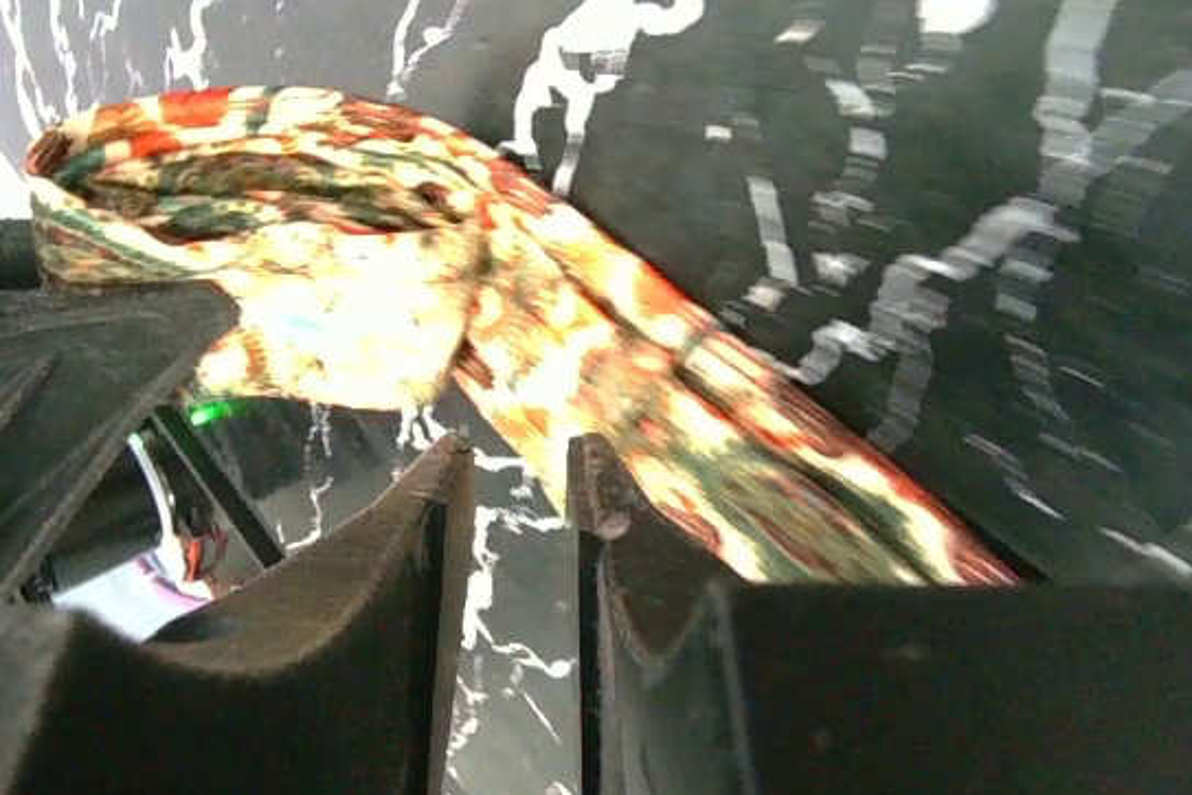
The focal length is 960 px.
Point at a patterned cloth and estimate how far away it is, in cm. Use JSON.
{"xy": [415, 275], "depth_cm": 19.5}
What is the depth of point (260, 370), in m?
0.203
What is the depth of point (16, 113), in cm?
41.6
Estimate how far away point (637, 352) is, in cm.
17.6
